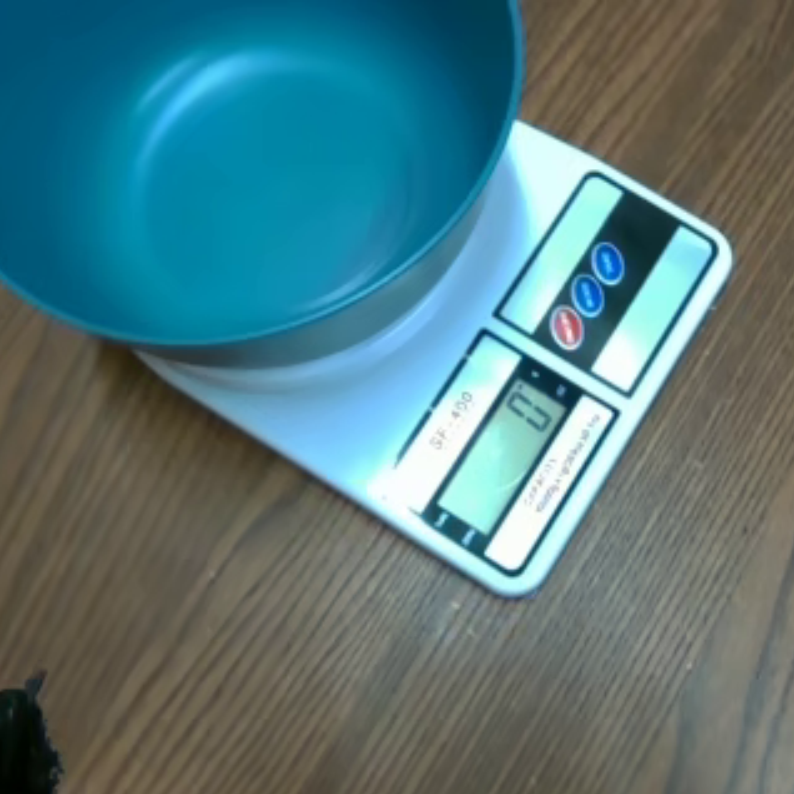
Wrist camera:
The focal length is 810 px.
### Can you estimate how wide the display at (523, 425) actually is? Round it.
2 cm

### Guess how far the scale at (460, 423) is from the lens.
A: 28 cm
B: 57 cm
A: 28 cm

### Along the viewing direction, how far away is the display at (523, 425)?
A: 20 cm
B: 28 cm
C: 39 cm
B: 28 cm

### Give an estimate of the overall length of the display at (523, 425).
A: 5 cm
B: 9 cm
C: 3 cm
A: 5 cm

